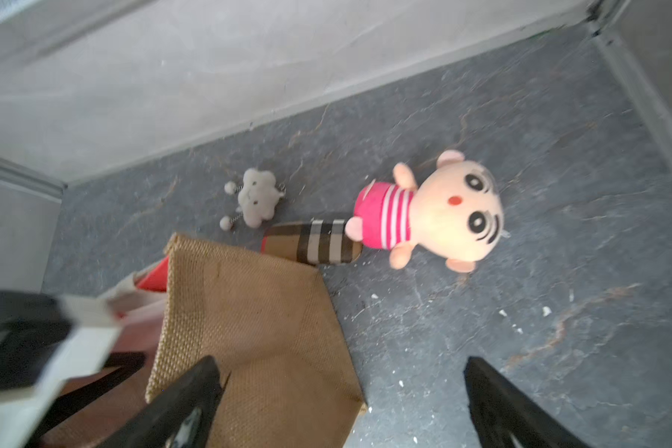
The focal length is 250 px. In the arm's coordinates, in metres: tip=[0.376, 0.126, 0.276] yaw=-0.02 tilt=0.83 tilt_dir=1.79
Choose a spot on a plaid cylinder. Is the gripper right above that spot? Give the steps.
Plaid cylinder: at (314, 242)
Where the gripper would land: (396, 332)
Error right in the picture ≈ -0.108 m
Error up in the picture ≈ 0.113 m
Picture right, in the arm's axes = (cos(yaw), sin(yaw)) = (cos(-0.02), sin(-0.02)) = (1.000, -0.020)
Picture up, in the arm's axes = (-sin(yaw), cos(yaw)) = (0.020, 1.000)
Move = error right · picture right + error up · picture up = -0.108 · (1.000, -0.020) + 0.113 · (0.020, 1.000) = (-0.106, 0.115) m
Goal = tip + move = (0.376, 0.126) + (-0.106, 0.115) = (0.270, 0.241) m
Length of the move = √((-0.106)² + 0.115²) = 0.156 m
Lined up (within 0.02 m)? 0.156 ≥ 0.02, so no
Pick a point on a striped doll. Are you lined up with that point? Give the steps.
Striped doll: at (426, 213)
Where the gripper would land: (396, 332)
Error right in the picture ≈ 0.047 m
Error up in the picture ≈ 0.124 m
Picture right, in the arm's axes = (cos(yaw), sin(yaw)) = (cos(-0.02), sin(-0.02)) = (1.000, -0.020)
Picture up, in the arm's axes = (-sin(yaw), cos(yaw)) = (0.020, 1.000)
Move = error right · picture right + error up · picture up = 0.047 · (1.000, -0.020) + 0.124 · (0.020, 1.000) = (0.049, 0.123) m
Goal = tip + move = (0.376, 0.126) + (0.049, 0.123) = (0.425, 0.249) m
Length of the move = √(0.049² + 0.123²) = 0.132 m
Lined up (within 0.02 m)? 0.132 ≥ 0.02, so no
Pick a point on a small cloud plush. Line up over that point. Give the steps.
Small cloud plush: at (256, 198)
Where the gripper would land: (396, 332)
Error right in the picture ≈ -0.210 m
Error up in the picture ≈ 0.184 m
Picture right, in the arm's axes = (cos(yaw), sin(yaw)) = (cos(-0.02), sin(-0.02)) = (1.000, -0.020)
Picture up, in the arm's axes = (-sin(yaw), cos(yaw)) = (0.020, 1.000)
Move = error right · picture right + error up · picture up = -0.210 · (1.000, -0.020) + 0.184 · (0.020, 1.000) = (-0.206, 0.188) m
Goal = tip + move = (0.376, 0.126) + (-0.206, 0.188) = (0.170, 0.314) m
Length of the move = √((-0.206)² + 0.188²) = 0.279 m
Already lined up (within 0.02 m)? 0.279 ≥ 0.02, so no
